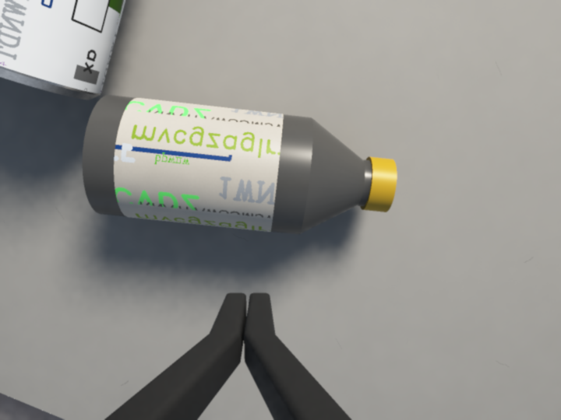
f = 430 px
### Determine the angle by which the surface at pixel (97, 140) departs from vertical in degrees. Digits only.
71

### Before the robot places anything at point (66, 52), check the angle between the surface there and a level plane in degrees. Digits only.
54

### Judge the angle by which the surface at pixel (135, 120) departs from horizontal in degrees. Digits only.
42

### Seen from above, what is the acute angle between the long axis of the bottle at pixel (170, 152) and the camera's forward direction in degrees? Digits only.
81

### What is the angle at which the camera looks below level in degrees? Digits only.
78

